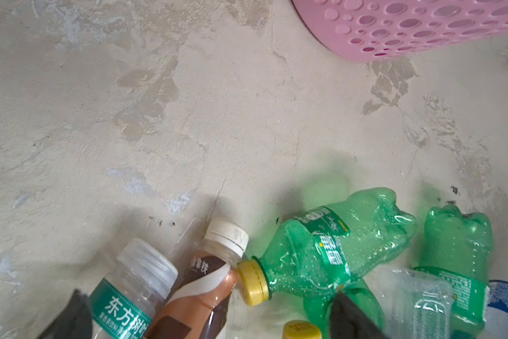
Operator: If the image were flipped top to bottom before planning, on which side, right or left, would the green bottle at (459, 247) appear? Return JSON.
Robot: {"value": "right"}
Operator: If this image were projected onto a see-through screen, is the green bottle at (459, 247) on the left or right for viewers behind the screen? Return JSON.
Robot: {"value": "left"}
